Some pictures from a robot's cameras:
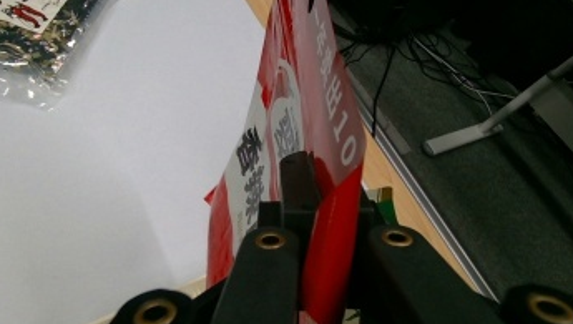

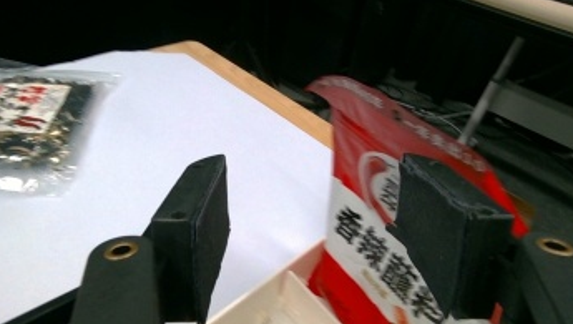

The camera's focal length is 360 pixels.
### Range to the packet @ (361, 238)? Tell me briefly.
Roughly 0.28 m.

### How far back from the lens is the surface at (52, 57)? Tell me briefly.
It's about 1.05 m away.

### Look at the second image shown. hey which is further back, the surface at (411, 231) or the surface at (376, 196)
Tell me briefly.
I think the surface at (376, 196).

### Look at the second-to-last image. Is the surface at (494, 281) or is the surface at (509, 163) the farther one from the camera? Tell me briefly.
I'd go with the surface at (509, 163).

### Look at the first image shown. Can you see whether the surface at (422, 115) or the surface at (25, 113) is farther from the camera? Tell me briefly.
The surface at (422, 115), by depth.

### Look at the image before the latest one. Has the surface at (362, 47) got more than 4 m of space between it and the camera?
no

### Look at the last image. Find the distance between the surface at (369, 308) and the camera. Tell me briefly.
Maybe 0.27 m.

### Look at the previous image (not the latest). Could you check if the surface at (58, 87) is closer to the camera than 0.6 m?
yes

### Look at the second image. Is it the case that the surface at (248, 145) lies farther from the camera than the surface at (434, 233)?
yes

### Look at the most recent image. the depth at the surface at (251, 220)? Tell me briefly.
The depth is 0.40 m.

